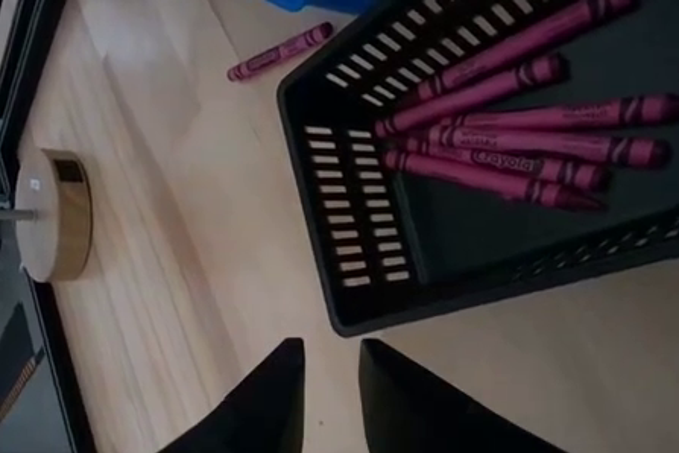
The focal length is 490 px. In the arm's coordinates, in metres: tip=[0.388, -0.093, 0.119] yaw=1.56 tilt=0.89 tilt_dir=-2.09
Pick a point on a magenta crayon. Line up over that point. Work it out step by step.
Magenta crayon: pixel (523, 189)
Where the gripper would land: (544, 334)
Error right in the image: about -0.003 m
Error up in the image: about 0.056 m
Image right, in the arm's axes = (cos(yaw), sin(yaw)) = (cos(1.56), sin(1.56)) = (0.011, 1.000)
Image up, in the arm's axes = (-sin(yaw), cos(yaw)) = (-1.000, 0.011)
Move = error right * image right + error up * image up = -0.003 * (0.011, 1.000) + 0.056 * (-1.000, 0.011) = (-0.056, -0.002) m
New position = tip + move = (0.388, -0.093) + (-0.056, -0.002) = (0.332, -0.095) m
Distance to move = sqrt((-0.056)^2 + (-0.002)^2) = 0.056 m
Lined up already (within 0.02 m)? 0.056 >= 0.02, so no
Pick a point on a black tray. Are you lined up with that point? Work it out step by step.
Black tray: pixel (476, 250)
Where the gripper would land: (544, 334)
Error right in the image: about -0.025 m
Error up in the image: about 0.035 m
Image right, in the arm's axes = (cos(yaw), sin(yaw)) = (cos(1.56), sin(1.56)) = (0.011, 1.000)
Image up, in the arm's axes = (-sin(yaw), cos(yaw)) = (-1.000, 0.011)
Move = error right * image right + error up * image up = -0.025 * (0.011, 1.000) + 0.035 * (-1.000, 0.011) = (-0.035, -0.025) m
New position = tip + move = (0.388, -0.093) + (-0.035, -0.025) = (0.353, -0.118) m
Distance to move = sqrt((-0.035)^2 + (-0.025)^2) = 0.043 m
Lined up (within 0.02 m)? 0.043 >= 0.02, so no
